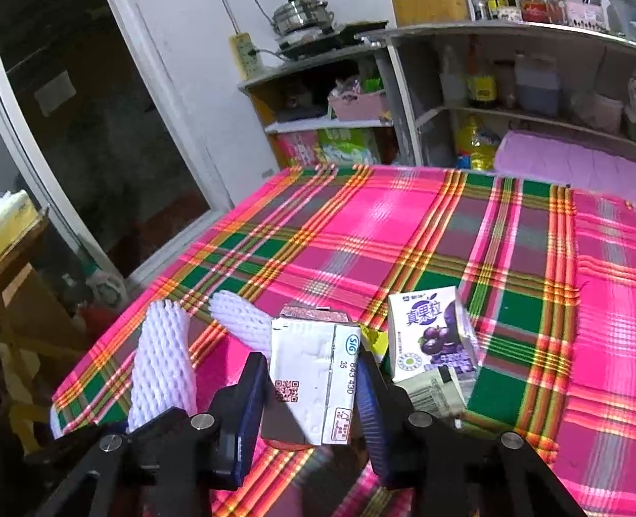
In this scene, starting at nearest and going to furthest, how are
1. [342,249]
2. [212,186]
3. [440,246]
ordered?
[440,246]
[342,249]
[212,186]

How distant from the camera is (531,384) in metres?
0.157

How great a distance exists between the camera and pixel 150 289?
0.399m

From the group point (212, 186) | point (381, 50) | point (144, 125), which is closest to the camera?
point (381, 50)

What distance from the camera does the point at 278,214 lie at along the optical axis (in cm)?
44.1

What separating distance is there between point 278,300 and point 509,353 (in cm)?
21.2

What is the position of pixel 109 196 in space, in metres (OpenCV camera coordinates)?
(-1.972, -0.635, 2.448)

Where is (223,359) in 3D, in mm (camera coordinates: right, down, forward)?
(-85, 90, 261)

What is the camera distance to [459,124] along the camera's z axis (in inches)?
43.72

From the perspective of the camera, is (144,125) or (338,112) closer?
(338,112)

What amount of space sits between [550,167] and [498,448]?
89.3 cm

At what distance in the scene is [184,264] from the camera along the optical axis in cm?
41.9

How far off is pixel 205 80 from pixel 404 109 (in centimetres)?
82.5

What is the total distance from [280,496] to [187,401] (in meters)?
0.088

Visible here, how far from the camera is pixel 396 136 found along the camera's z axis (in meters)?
1.013

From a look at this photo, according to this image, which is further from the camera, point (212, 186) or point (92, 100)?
point (92, 100)

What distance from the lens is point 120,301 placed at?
1.075 m

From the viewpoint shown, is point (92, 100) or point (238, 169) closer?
point (238, 169)

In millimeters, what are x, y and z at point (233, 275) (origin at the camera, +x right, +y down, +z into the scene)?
(-99, 19, 357)

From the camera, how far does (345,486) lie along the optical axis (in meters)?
0.149

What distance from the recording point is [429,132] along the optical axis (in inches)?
40.63

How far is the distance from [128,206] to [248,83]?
6.884ft

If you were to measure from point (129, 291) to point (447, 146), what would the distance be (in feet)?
4.797
